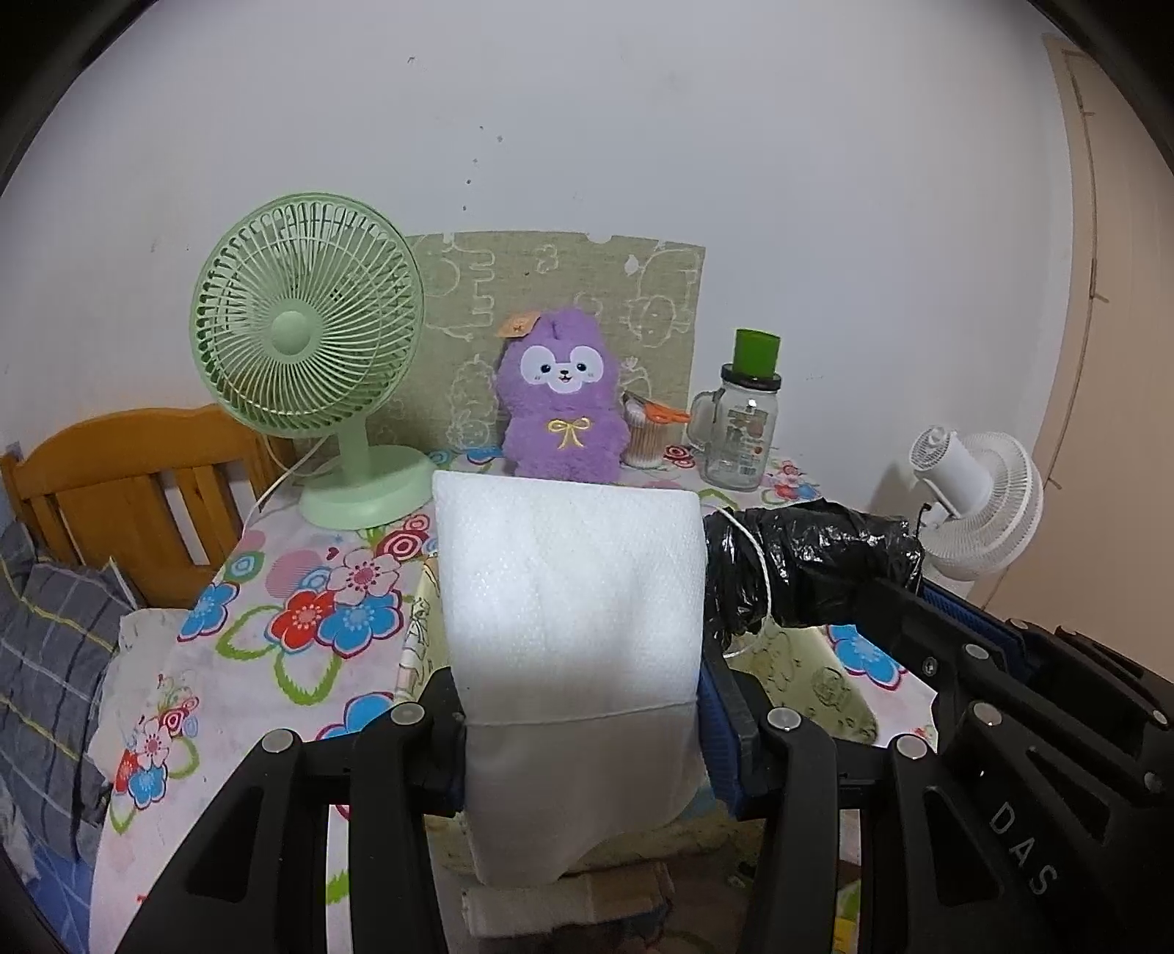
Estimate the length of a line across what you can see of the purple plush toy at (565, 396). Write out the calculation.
True span: about 12.6 cm
Endpoints: (503, 403), (616, 392)
Apparent span = sqrt((616 - 503)^2 + (403 - 392)^2) = 114 px
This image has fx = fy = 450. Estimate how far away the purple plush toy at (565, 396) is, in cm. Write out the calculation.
Distance from the camera = focal length * true span / apparent span = 450 * 12.6 / 114 = 49.7 cm
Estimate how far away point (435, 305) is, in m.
0.492
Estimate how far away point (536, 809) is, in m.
0.082
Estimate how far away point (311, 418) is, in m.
0.335
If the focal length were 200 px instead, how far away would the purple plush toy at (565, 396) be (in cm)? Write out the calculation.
Distance from the camera = focal length * true span / apparent span = 200 * 12.6 / 114 = 22.1 cm
